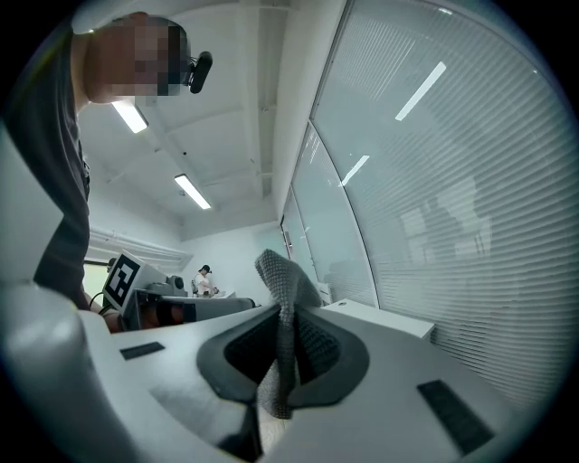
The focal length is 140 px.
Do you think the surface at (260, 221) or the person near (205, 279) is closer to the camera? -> Should be the person near (205, 279).
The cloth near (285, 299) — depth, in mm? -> 96 millimeters from the camera.
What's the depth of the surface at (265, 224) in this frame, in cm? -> Its depth is about 393.9 centimeters.
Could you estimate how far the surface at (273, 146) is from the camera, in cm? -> Estimated at 249.5 centimeters.
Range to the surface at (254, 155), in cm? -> The surface at (254, 155) sits about 243.9 centimeters away.
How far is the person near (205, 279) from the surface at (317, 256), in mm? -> 2929 millimeters
